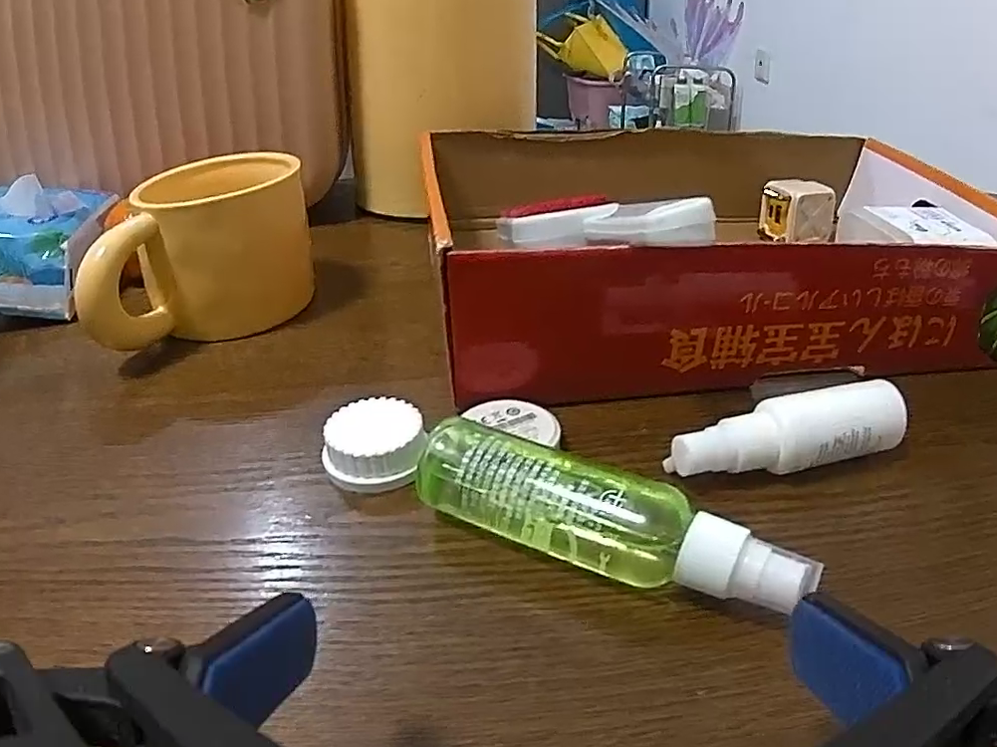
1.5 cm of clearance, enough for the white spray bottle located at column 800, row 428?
No.
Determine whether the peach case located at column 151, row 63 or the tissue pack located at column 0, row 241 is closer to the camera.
It's the tissue pack.
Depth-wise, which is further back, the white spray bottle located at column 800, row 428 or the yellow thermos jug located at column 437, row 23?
That's the yellow thermos jug.
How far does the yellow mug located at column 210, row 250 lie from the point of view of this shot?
Roughly 33.2 cm.
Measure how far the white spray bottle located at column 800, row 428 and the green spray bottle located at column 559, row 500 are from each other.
About 10.0 cm apart.
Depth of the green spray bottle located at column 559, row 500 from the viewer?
22.1 cm, roughly.
